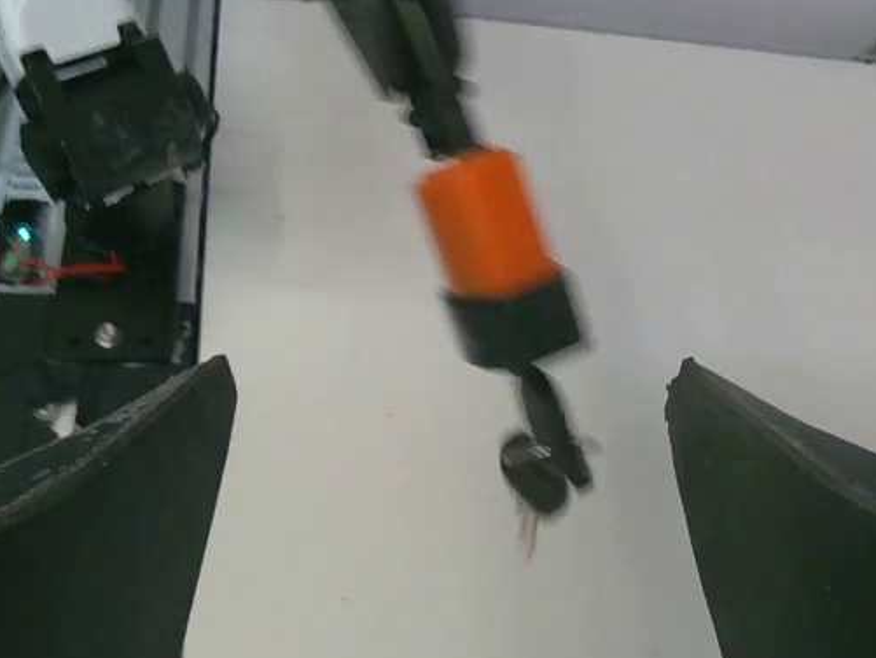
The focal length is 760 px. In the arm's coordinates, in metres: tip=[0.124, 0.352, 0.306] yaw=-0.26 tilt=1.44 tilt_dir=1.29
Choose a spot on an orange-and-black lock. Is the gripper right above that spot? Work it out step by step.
Orange-and-black lock: at (506, 293)
Spot straight below the gripper: (344, 614)
Gap right in the picture ~ 0.007 m
Gap up in the picture ~ 0.010 m
Picture right, in the arm's axes = (cos(yaw), sin(yaw)) = (cos(-0.26), sin(-0.26)) = (0.966, -0.257)
Picture up, in the arm's axes = (-sin(yaw), cos(yaw)) = (0.257, 0.966)
Move = gap right * picture right + gap up * picture up = 0.007 * (0.966, -0.257) + 0.010 * (0.257, 0.966) = (0.009, 0.008) m
Target = tip + move = (0.124, 0.352) + (0.009, 0.008) = (0.133, 0.360) m
Distance to move = sqrt(0.009**2 + 0.008**2) = 0.012 m
Lined up (within 0.02 m)? 0.012 < 0.02, so yes
